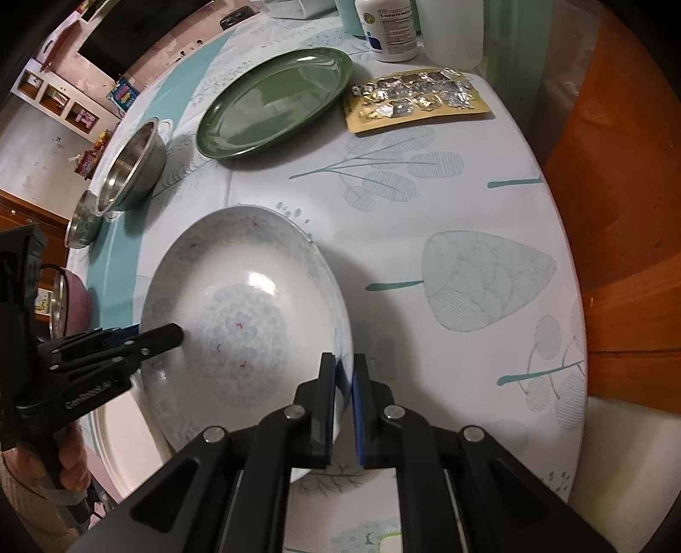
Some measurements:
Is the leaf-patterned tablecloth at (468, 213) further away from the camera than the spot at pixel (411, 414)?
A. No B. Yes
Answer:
B.
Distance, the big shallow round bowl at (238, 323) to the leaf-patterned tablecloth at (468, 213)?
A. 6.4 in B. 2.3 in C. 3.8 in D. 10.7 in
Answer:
A.
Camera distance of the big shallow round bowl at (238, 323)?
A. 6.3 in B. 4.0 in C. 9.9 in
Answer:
A.
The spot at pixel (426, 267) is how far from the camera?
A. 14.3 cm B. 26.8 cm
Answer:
A.
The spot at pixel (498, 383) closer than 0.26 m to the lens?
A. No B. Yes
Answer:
B.
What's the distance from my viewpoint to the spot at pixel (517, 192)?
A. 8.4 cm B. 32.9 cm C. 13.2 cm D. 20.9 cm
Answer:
C.
